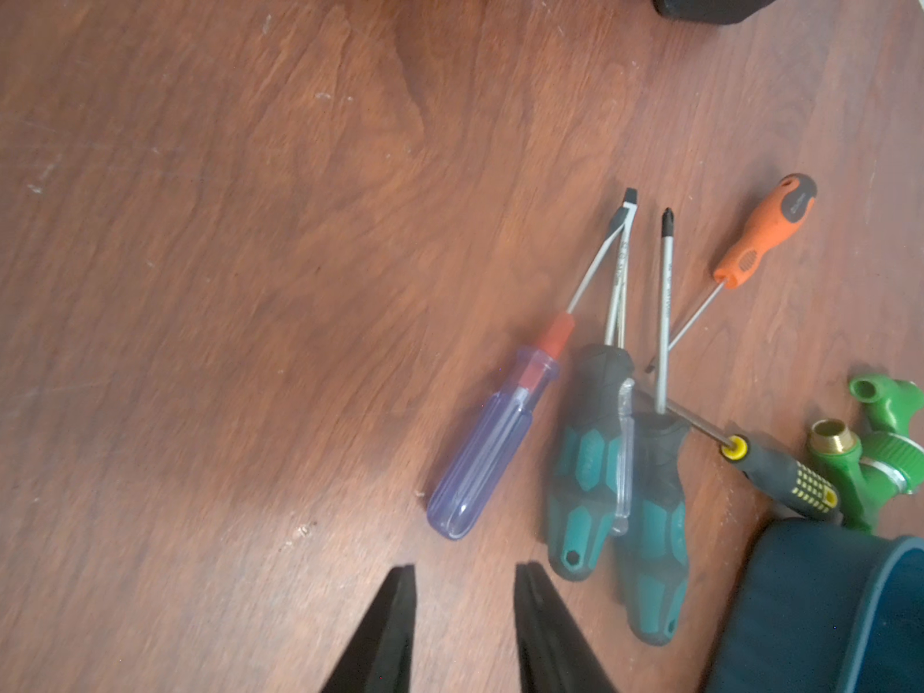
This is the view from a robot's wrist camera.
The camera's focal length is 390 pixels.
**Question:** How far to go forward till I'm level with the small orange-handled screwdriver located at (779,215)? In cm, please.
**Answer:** 18.0cm

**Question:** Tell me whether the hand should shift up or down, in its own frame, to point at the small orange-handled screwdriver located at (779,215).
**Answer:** up

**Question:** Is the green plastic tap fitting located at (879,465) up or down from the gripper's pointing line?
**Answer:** down

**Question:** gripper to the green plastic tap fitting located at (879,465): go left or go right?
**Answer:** right

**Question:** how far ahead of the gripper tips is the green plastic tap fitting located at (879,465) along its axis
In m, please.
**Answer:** 0.163m

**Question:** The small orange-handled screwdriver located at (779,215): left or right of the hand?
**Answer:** right

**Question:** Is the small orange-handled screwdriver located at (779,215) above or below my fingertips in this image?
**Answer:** above

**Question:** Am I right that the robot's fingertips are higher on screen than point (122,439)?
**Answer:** no

